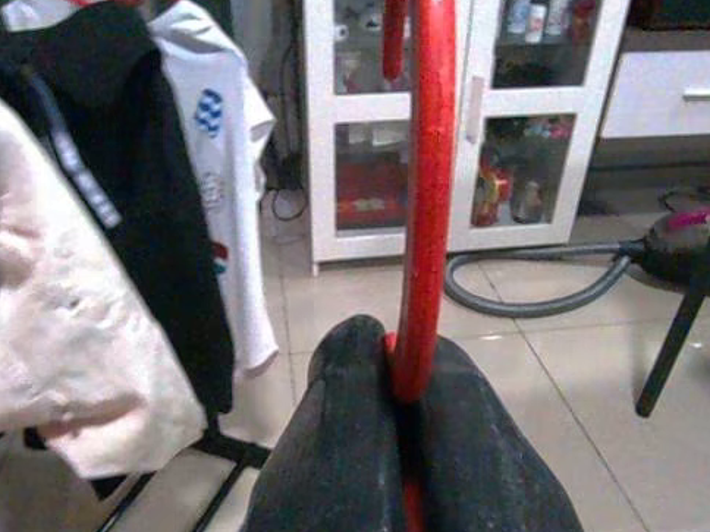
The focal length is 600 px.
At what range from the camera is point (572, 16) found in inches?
49.39

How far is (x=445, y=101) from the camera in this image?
0.060m

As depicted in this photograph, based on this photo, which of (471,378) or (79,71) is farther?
(79,71)

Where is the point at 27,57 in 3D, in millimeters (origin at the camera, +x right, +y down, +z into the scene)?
(-254, -161, 464)

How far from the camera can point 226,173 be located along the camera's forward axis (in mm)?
618

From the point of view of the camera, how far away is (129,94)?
472mm

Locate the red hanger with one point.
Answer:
[426,161]

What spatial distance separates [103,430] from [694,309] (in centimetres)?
90.0

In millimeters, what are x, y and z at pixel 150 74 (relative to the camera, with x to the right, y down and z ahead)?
(-159, -149, 468)

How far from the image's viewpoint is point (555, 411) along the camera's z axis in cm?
113.0

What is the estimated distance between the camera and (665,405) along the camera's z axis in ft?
3.764

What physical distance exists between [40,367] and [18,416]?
0.072 meters

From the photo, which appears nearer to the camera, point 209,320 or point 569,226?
point 209,320

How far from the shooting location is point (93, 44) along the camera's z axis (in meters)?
0.457

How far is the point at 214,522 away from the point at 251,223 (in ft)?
1.778

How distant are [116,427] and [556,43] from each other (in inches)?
45.35

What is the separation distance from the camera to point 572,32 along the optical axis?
1.268 m

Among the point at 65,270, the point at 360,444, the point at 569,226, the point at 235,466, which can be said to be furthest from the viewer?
the point at 569,226
